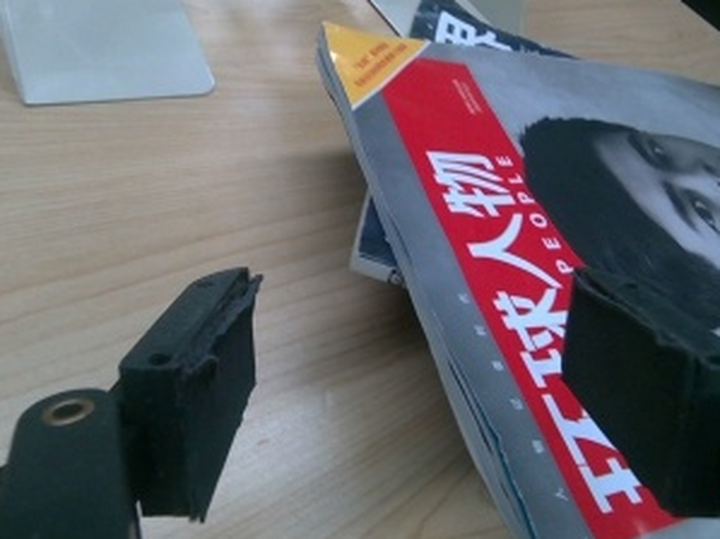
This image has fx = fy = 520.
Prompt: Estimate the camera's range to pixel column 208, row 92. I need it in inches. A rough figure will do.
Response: 10 in.

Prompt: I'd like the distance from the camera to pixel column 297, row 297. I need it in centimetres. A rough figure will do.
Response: 21 cm.

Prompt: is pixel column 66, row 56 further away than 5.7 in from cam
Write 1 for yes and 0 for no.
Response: 1

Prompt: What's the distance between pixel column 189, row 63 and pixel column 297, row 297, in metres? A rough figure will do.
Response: 0.14 m.

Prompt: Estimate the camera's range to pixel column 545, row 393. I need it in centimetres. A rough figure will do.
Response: 13 cm.

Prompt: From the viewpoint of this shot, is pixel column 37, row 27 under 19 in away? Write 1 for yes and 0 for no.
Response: 1

